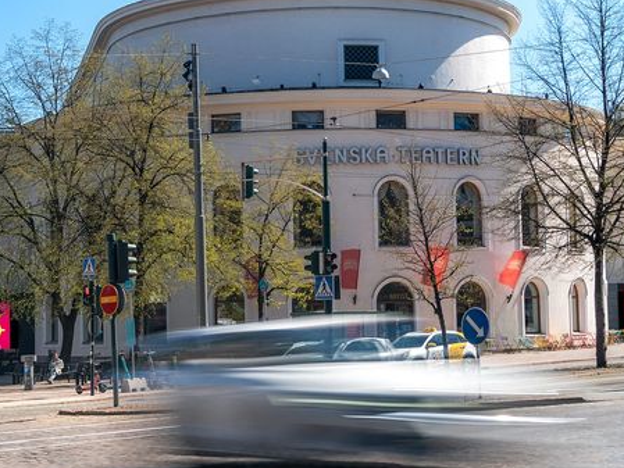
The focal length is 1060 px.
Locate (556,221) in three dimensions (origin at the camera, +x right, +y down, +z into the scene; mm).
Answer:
(11115, -570, 48729)

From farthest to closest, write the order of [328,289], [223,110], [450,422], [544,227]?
1. [223,110]
2. [544,227]
3. [328,289]
4. [450,422]

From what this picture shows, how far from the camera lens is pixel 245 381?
1189 cm

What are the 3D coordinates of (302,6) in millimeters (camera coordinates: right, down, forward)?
(-483, -11279, 52520)

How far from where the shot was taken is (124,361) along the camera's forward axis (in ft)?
108

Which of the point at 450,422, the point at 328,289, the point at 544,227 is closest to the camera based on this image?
the point at 450,422

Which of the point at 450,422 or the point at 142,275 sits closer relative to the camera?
the point at 450,422

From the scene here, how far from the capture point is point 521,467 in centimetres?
1232

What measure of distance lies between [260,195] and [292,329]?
111 ft

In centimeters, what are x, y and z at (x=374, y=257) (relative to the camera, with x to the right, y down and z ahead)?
(291, 110, 4955)

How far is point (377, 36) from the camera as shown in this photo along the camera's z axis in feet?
173

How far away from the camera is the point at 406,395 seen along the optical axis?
11.4 m

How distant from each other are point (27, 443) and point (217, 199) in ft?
85.5

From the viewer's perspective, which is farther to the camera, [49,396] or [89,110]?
[89,110]

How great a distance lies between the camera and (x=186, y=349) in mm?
12893

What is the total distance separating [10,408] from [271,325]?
1583 cm

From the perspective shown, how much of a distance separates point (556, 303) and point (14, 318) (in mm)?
26698

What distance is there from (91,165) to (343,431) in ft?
91.9

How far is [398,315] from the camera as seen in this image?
1489 cm

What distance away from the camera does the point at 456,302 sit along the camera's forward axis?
50.7 meters

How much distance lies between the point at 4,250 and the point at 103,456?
25.7 metres

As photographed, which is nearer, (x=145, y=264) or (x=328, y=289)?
(x=328, y=289)

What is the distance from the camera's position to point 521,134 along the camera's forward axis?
3568 centimetres
